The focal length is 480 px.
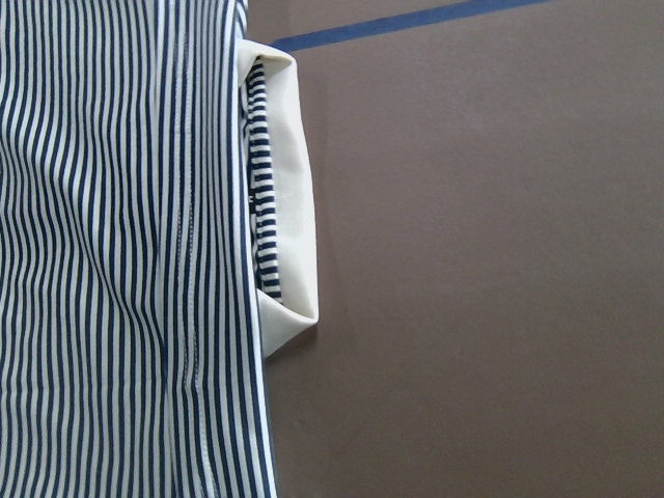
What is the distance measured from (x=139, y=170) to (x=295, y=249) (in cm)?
10.1

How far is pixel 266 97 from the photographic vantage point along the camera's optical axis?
269 mm

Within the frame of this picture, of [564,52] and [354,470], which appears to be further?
[564,52]

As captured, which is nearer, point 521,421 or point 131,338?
point 521,421

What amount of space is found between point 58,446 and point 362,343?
0.559 feet

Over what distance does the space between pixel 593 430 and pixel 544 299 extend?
65 millimetres

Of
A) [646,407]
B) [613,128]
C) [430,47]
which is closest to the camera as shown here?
[646,407]

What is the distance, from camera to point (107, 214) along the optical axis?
0.878ft

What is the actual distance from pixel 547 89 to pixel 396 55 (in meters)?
0.086

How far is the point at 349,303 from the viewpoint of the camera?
256 mm

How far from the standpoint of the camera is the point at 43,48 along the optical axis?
0.305 meters

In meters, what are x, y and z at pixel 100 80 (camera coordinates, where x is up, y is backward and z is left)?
(0.102, -0.292, 0.142)

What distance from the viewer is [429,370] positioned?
244 millimetres

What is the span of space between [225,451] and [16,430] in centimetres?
12.4

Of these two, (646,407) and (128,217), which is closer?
(646,407)

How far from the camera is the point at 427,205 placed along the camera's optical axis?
0.852ft

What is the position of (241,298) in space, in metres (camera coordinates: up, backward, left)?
(-0.026, -0.240, 0.046)

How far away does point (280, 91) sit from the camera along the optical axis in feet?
0.888

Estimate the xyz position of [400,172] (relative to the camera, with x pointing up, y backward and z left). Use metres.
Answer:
(0.041, -0.265, -0.037)

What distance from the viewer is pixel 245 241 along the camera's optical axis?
0.244 meters

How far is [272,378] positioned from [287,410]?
0.060 ft

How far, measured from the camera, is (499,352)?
0.790ft

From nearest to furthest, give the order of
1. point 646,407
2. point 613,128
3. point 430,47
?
1. point 646,407
2. point 613,128
3. point 430,47
